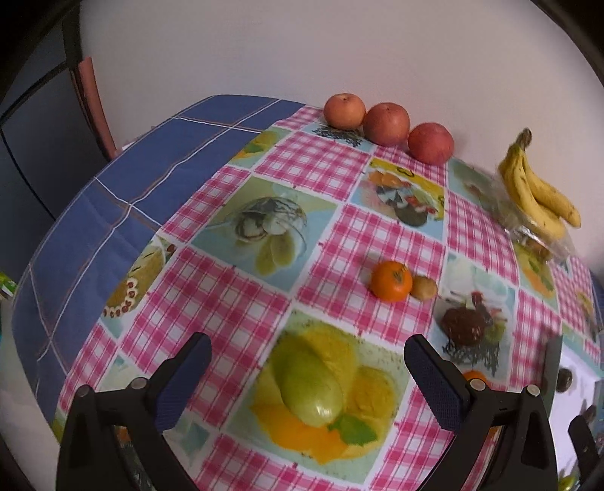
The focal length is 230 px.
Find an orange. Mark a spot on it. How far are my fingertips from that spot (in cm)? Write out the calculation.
Where the fingertips would meet: at (305, 325), depth: about 13.1 cm
Orange: at (391, 283), depth: about 17.6 cm
Ahead = object depth - fingertip depth = 17.6 - 13.1 = 4.5 cm
Right of the fingertips: about 6.8 cm
Down from the fingertips: about -2.0 cm
Distance = sqrt(ahead^2 + right^2 + down^2) = sqrt(4.5^2 + 6.8^2 + (-2.0)^2) = 8.4 cm
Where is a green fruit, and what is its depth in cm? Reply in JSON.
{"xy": [311, 392], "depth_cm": 12.6}
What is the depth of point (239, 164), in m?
0.283
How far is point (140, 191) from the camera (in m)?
0.258
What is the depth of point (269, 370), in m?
0.163
